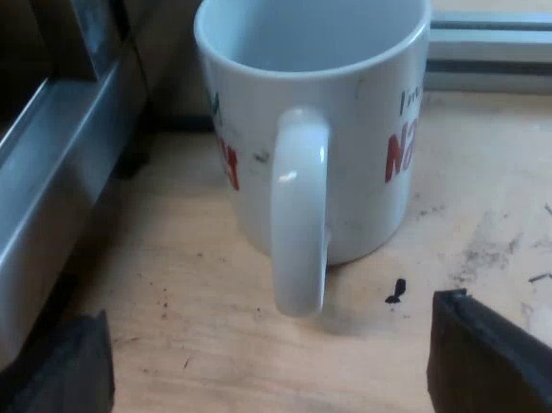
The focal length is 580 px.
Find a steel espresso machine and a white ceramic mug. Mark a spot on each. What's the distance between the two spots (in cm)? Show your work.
Steel espresso machine: at (56, 63), depth ≈ 25.5 cm
White ceramic mug: at (314, 63), depth ≈ 25.2 cm
Gap in the image plane ≈ 11.3 cm
Depth gap = 25.5 − 25.2 = 0.3 cm
Straight-line distance = √(gap in the image plane² + depth gap²) = √(11.3² + 0.3²) = 11.3 cm
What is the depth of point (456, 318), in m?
0.100
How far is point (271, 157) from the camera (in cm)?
20.0
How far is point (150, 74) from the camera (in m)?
0.290
